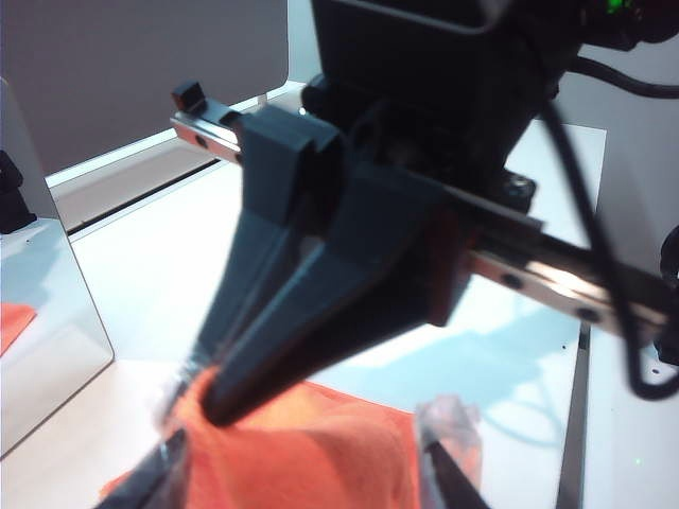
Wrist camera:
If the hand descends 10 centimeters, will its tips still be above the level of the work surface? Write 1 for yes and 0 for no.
1.
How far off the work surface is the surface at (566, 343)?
Around 0.0 centimeters.
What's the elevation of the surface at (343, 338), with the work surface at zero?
Around 20.9 centimeters.
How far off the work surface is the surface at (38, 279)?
Around 10.6 centimeters.
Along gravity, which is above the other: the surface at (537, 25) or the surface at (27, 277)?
The surface at (537, 25).
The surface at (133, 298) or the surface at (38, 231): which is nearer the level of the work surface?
The surface at (133, 298).
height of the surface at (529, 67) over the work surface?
Around 27.5 centimeters.
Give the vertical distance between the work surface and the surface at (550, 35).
Around 28.3 centimeters.
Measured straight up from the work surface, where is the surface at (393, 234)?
Around 24.8 centimeters.
